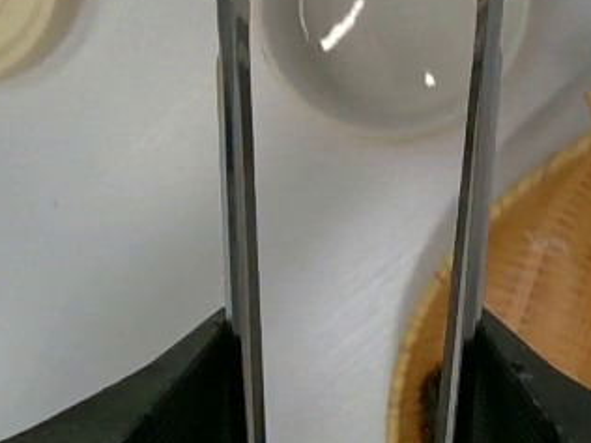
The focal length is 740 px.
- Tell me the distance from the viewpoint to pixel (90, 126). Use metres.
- 0.370 metres
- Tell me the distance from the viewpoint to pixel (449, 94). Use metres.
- 0.326 metres
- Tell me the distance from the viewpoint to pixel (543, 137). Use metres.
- 0.338 metres
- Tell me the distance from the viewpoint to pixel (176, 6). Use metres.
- 0.350 metres
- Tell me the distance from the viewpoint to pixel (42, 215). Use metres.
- 0.384 metres
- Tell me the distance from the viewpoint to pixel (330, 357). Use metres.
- 0.380 metres
